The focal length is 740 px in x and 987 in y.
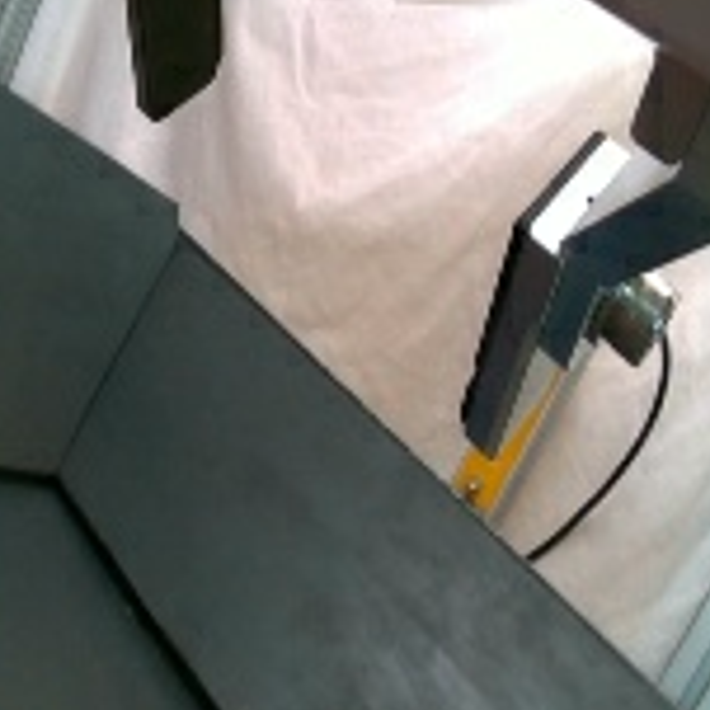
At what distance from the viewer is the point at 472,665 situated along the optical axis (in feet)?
1.48

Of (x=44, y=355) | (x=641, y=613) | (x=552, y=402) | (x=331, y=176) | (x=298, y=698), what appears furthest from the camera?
(x=331, y=176)

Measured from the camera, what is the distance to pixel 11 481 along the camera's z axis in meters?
0.47

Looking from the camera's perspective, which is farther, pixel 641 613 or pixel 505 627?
pixel 641 613

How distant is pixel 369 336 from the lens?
659 millimetres

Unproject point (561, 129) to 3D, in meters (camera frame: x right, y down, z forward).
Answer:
(0.164, -0.136, 0.612)

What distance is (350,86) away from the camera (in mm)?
708

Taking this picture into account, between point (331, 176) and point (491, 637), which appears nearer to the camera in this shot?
point (491, 637)

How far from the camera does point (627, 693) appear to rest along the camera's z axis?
1.487 ft

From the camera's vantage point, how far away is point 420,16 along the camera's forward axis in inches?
27.67

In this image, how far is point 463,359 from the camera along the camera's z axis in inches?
24.71

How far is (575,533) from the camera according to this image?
580 mm

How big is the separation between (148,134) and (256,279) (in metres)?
0.23

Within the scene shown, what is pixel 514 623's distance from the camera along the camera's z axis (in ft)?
1.54

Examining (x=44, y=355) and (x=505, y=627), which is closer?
(x=505, y=627)

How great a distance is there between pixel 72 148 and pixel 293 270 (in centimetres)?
22.2

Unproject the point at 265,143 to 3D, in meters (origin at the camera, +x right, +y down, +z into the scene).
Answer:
(-0.090, -0.158, 0.731)

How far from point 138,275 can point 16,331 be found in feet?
0.44

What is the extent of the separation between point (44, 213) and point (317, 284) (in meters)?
0.25

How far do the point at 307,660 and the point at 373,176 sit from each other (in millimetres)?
353

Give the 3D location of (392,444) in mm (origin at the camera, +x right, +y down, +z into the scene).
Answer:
(26, 49, 542)

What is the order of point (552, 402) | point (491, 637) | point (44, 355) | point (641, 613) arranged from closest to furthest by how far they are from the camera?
point (491, 637), point (44, 355), point (641, 613), point (552, 402)

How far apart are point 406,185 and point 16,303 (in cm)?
33.9
